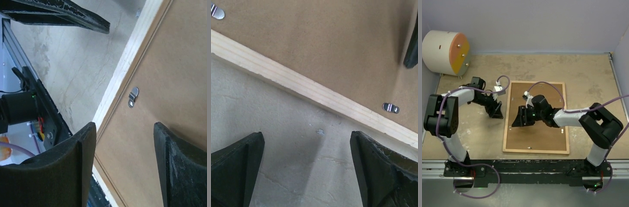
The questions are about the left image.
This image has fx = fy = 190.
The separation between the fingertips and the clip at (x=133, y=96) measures 43 millimeters.
